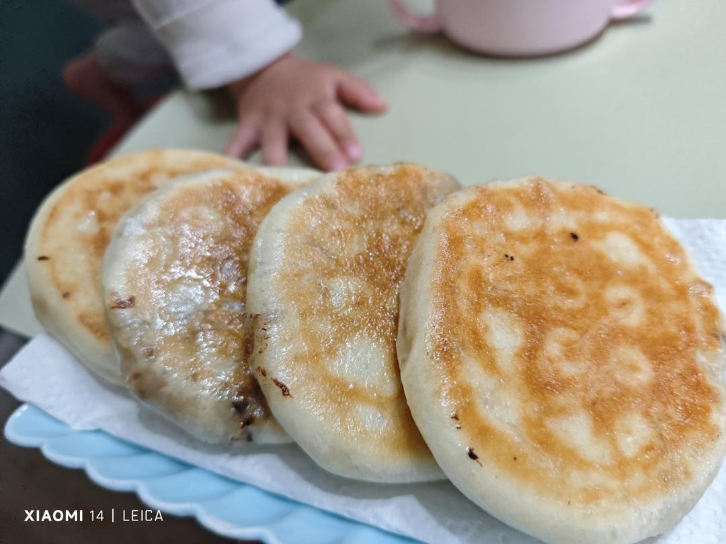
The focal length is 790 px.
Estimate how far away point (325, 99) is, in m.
0.350
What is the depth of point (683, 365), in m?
0.238
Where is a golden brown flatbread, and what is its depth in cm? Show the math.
Position in the image: (341, 318)
Endpoints: (341, 172), (341, 473)
Span in the image = 473 - 172 = 301 px
Physical span ~ 9.0 cm
Depth = focal length * physical span / span in the image = 790 * 9.0 / 301 = 23.6 cm
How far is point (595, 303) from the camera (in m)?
0.243
